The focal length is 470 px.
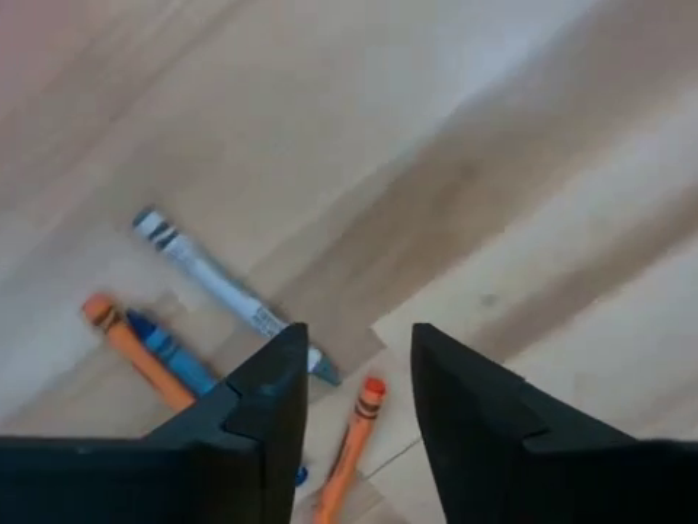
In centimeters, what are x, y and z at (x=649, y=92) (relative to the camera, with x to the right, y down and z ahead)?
(9.7, -5.5, 15.8)

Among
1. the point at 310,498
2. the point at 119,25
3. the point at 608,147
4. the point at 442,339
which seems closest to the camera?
the point at 442,339

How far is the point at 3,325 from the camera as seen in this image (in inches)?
6.42

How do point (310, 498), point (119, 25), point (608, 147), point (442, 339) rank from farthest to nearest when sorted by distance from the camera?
point (310, 498) > point (608, 147) > point (119, 25) > point (442, 339)

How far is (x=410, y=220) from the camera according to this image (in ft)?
0.538

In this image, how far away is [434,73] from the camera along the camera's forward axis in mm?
152

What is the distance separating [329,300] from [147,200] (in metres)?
0.072

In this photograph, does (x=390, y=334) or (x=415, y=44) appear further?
(x=390, y=334)

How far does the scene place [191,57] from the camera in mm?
145

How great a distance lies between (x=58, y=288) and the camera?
16.1 centimetres

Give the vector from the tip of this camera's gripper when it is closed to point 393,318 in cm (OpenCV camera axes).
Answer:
(1.2, 0.0, 6.3)

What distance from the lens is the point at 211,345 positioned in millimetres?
171

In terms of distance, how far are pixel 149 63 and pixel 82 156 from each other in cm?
3.8

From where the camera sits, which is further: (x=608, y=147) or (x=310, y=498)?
(x=310, y=498)

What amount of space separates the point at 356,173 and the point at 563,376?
11.1 centimetres

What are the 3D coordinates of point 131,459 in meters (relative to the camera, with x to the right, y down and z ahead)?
(-0.016, 0.014, 0.033)

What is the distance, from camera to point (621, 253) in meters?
0.172

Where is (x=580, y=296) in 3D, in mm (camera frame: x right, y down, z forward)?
(84, 12, 176)

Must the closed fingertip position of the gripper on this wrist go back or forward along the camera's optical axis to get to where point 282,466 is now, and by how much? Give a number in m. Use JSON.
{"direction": "back", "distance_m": 0.038}

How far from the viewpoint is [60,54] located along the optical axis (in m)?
0.142

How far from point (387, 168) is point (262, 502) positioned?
0.121 metres

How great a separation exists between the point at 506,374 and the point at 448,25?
4.54 inches

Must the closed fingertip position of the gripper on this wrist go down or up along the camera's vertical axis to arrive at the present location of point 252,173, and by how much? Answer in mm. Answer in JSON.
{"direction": "up", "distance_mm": 49}

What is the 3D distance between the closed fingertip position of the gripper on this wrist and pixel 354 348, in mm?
66

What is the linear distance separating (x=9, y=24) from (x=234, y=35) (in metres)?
0.070

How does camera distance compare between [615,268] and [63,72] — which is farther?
[615,268]

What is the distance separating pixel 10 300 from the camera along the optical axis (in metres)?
0.161
